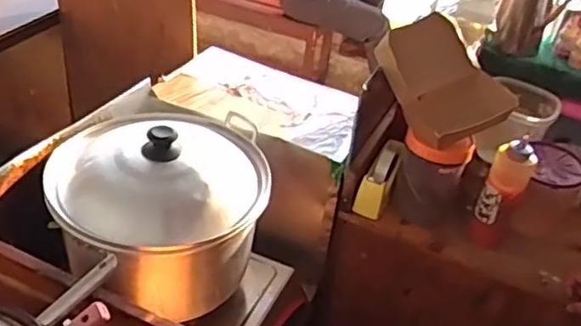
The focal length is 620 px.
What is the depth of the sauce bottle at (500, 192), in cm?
112.4
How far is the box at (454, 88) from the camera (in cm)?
113.3
